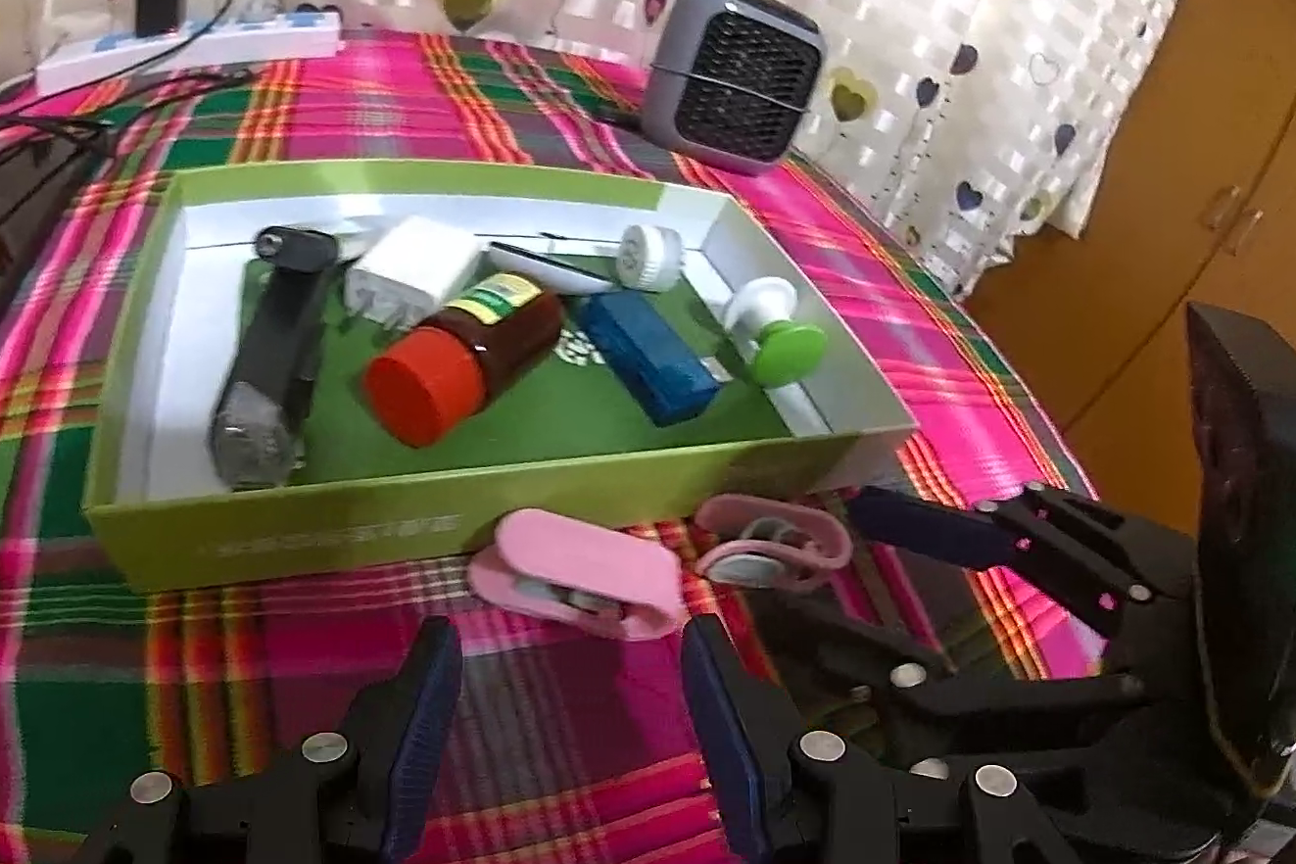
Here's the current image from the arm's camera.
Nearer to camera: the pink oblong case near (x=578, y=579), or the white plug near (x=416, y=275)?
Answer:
pink oblong case
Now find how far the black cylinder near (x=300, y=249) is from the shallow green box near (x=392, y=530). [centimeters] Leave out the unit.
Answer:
8.0
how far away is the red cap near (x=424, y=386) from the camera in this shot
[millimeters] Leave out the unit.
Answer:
139
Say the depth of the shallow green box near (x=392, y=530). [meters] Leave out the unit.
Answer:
0.127
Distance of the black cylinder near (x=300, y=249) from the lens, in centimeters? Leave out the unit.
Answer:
14.1
